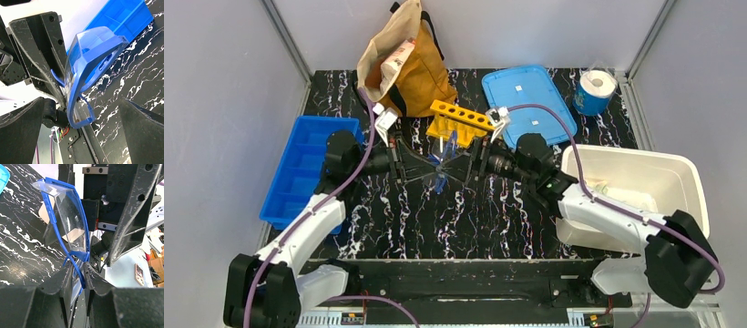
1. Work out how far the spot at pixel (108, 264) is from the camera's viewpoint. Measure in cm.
13.8 centimetres.
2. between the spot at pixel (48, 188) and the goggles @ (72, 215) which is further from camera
The goggles @ (72, 215).
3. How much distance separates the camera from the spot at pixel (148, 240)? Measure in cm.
139.3 centimetres.
